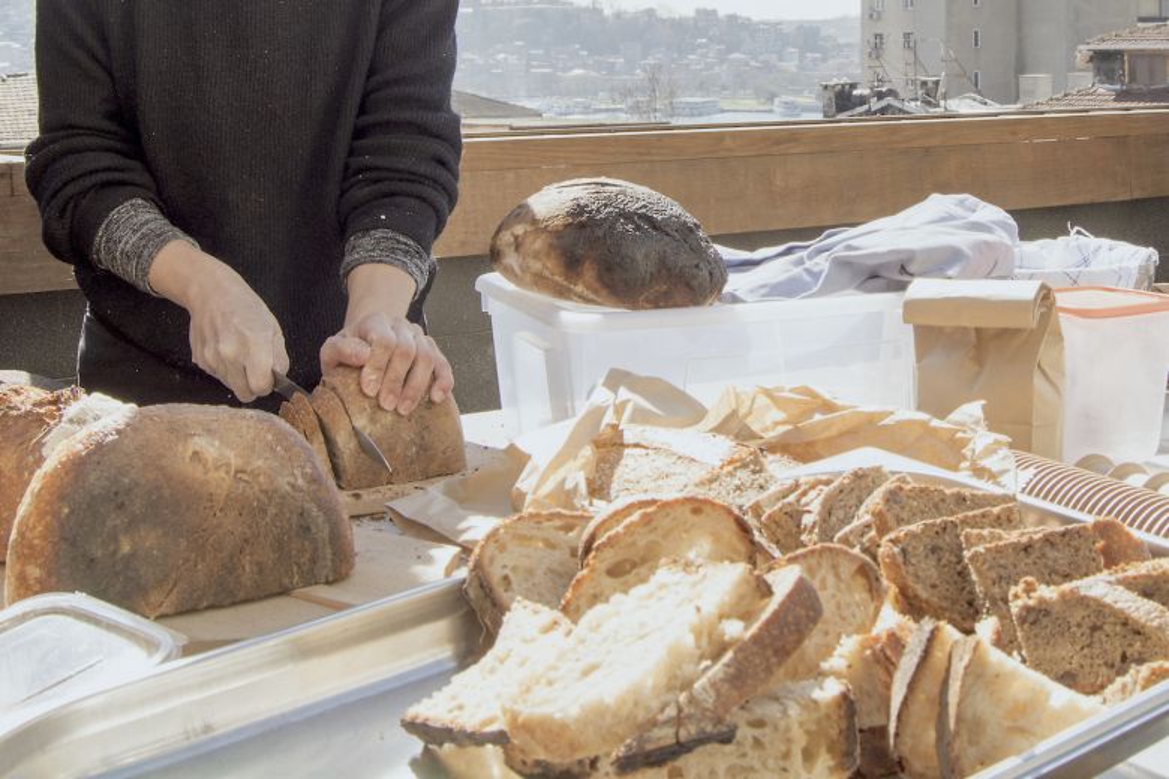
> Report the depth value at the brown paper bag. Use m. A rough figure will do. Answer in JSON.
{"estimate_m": 1.9}
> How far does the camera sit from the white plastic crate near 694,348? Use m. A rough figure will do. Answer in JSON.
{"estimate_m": 2.0}
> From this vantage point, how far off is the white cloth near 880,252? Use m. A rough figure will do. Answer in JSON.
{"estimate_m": 2.2}
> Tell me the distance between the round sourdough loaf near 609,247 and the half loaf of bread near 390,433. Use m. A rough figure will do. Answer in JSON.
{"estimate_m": 0.3}
